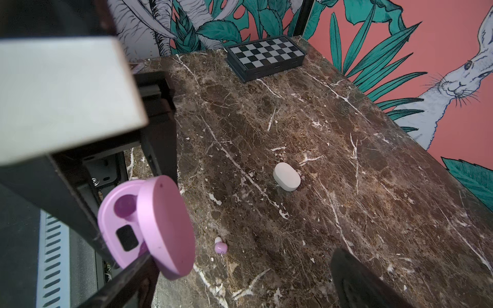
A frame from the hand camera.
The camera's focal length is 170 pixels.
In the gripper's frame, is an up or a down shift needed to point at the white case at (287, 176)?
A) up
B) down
B) down
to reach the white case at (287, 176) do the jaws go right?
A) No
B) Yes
B) Yes
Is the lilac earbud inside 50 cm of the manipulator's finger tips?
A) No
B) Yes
B) Yes
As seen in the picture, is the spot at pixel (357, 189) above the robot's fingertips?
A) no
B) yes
B) yes
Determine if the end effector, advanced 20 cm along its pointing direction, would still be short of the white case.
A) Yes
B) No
A) Yes
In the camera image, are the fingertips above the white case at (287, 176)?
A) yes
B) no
B) no
